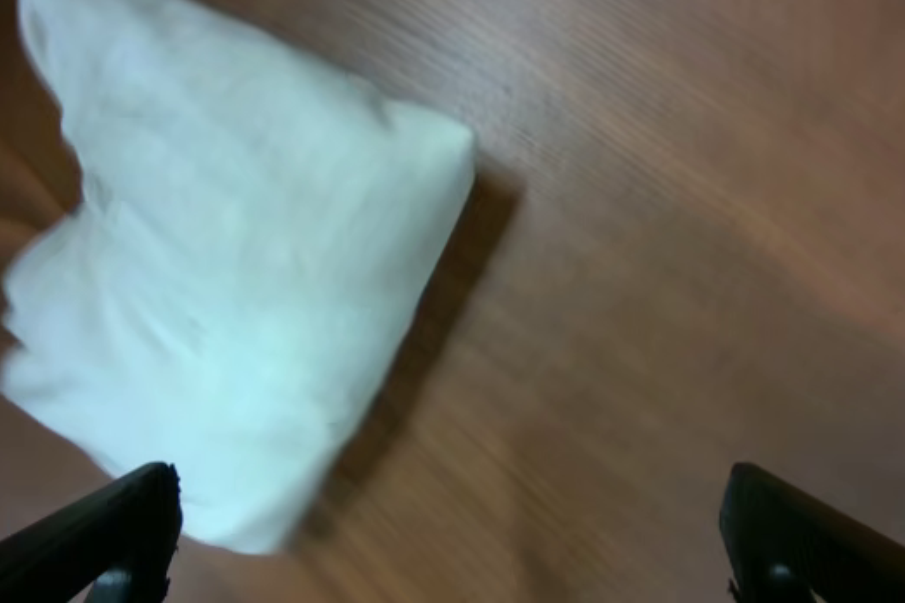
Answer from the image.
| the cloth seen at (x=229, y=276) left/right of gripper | left |
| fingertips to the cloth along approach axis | 10.2 cm |
